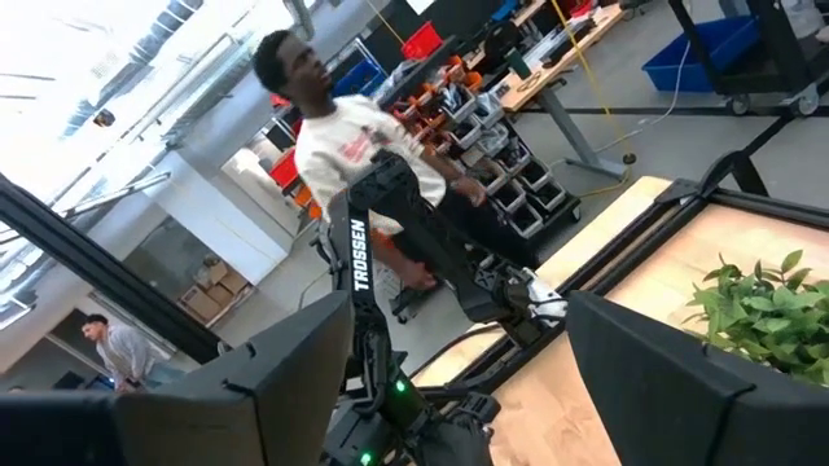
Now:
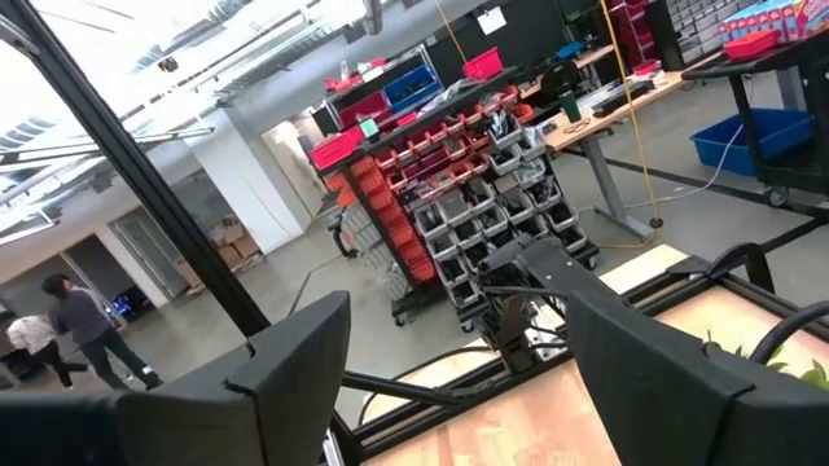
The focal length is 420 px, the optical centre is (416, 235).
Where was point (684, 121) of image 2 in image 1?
[632, 52]
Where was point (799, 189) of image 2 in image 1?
[759, 92]
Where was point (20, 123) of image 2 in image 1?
out of view
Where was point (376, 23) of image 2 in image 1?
[307, 29]
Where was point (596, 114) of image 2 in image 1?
[545, 65]
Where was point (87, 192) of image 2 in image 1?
[56, 268]
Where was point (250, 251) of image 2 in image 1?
[240, 286]
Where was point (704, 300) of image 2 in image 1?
[700, 223]
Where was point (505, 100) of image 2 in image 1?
[451, 72]
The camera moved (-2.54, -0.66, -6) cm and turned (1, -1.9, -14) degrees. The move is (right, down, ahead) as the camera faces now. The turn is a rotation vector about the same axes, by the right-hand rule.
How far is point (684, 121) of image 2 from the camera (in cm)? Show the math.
In image 1: (632, 52)
Lens distortion: small
With the camera's turn undone = (632, 52) rotated by (-1, 1.9, 14) degrees = (686, 117)
Parallax in y = 117 − 121 = -4 px, too small to triangulate
Depth by eye ≈ 362.4 cm
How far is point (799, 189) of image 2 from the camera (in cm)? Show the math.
In image 1: (759, 92)
Lens distortion: small
With the camera's turn undone = (759, 92) rotated by (-1, 1.9, 14) degrees = (806, 187)
Parallax in x = 806 − 799 = 7 px, too small to triangulate
Depth by eye ≈ 201.4 cm
